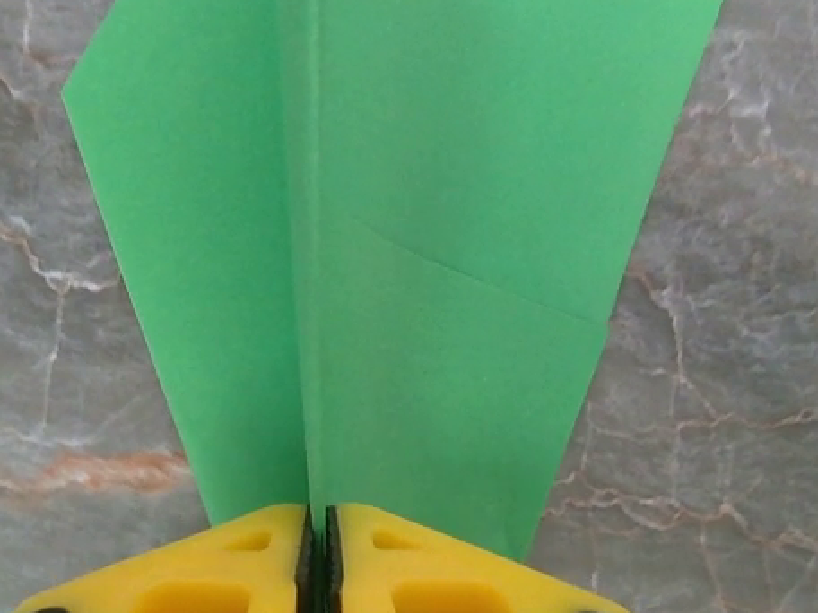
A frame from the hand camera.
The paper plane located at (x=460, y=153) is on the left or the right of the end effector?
right
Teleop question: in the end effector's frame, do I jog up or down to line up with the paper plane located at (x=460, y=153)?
up
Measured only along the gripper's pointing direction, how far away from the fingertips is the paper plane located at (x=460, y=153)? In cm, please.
3.8
